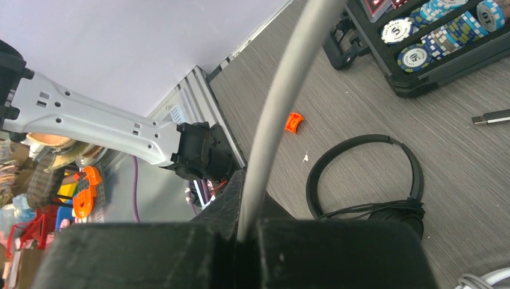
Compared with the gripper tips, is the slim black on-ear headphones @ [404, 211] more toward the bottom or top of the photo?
The slim black on-ear headphones @ [404, 211] is closer to the bottom edge than the gripper tips.
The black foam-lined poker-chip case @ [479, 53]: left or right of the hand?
Going by the photo, right.
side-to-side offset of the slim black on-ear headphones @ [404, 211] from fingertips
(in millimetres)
Looks like 177 millimetres right.
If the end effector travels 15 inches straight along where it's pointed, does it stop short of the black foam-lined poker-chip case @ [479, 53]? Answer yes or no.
no
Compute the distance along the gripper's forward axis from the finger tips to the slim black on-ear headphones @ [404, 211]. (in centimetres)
Around 5.1 centimetres to go.
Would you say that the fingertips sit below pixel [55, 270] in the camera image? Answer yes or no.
No.
